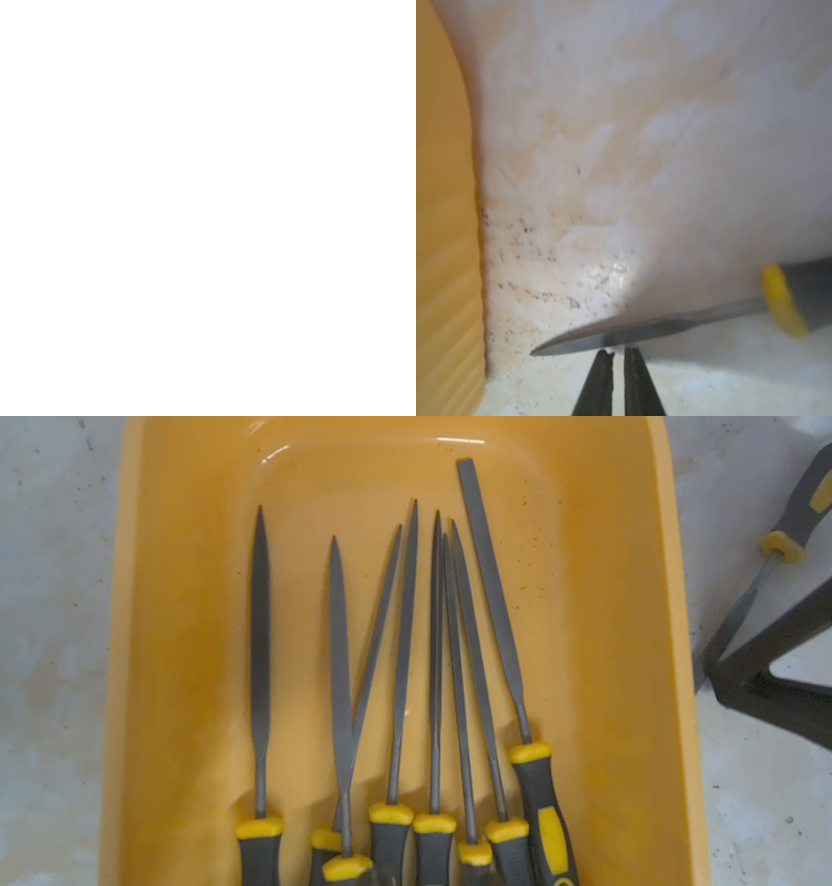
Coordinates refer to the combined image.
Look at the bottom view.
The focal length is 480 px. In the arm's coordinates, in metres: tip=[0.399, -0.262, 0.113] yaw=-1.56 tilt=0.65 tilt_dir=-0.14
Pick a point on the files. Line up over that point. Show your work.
Files: pixel (434, 675)
Where the gripper would land: (385, 790)
Gap right in the image ≈ 0.019 m
Gap up in the image ≈ 0.040 m
Image right, in the arm's axes = (cos(yaw), sin(yaw)) = (cos(-1.56), sin(-1.56)) = (0.011, -1.000)
Image up, in the arm's axes = (-sin(yaw), cos(yaw)) = (1.000, 0.011)
Move = gap right × image right + gap up × image up = 0.019 × (0.011, -1.000) + 0.040 × (1.000, 0.011) = (0.040, -0.019) m
New position = tip + move = (0.399, -0.262) + (0.040, -0.019) = (0.439, -0.281) m
Length of the move = √(0.040² + (-0.019)²) = 0.044 m
Lined up before moving (within 0.02 m)? 0.044 ≥ 0.02, so no
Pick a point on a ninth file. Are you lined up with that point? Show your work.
Ninth file: pixel (813, 495)
Where the gripper would land: (385, 790)
Gap right in the image ≈ 0.190 m
Gap up in the image ≈ 0.113 m
Image right, in the arm's axes = (cos(yaw), sin(yaw)) = (cos(-1.56), sin(-1.56)) = (0.011, -1.000)
Image up, in the arm's axes = (-sin(yaw), cos(yaw)) = (1.000, 0.011)
Move = gap right × image right + gap up × image up = 0.190 × (0.011, -1.000) + 0.113 × (1.000, 0.011) = (0.115, -0.189) m
New position = tip + move = (0.399, -0.262) + (0.115, -0.189) = (0.514, -0.451) m
Length of the move = √(0.115² + (-0.189)²) = 0.221 m
Lined up (within 0.02 m)? 0.221 ≥ 0.02, so no
